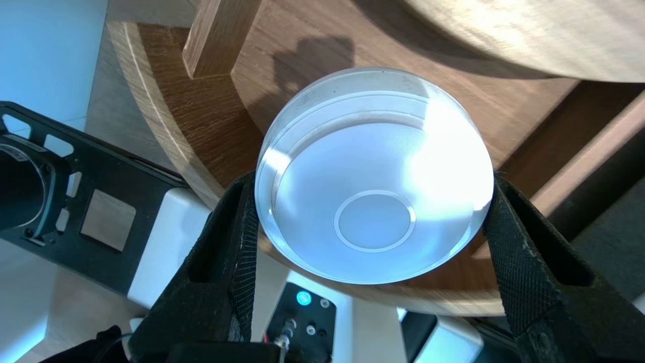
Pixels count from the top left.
Depth to the point at (337, 87), please. Answer in m. Roughly is fine. Answer in JSON.
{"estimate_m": 0.09}

Who's farther from the camera here, the point at (59, 248) or the point at (415, 105)? Answer in JSON.
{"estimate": "point at (59, 248)"}

How far off is the point at (521, 118) from whoever took this picture (m)? Roughly is fine. Answer in JSON.
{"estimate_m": 0.26}

For my depth test, please say which of the point at (480, 334) and the point at (441, 194) is the farther object. Answer in JSON.
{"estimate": "point at (480, 334)"}

what is distance of the point at (210, 252) to the camera
Answer in m. Roughly is fine. Answer in JSON.
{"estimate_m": 0.08}

Straight-line distance, the point at (521, 118) to the point at (480, 334) (m)? Roughly is fine. Answer in JSON.
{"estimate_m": 0.22}

Report the point-to-point distance between the point at (415, 105) and the point at (210, 252). Answer in m. Roughly is fine. Answer in JSON.
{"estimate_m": 0.06}

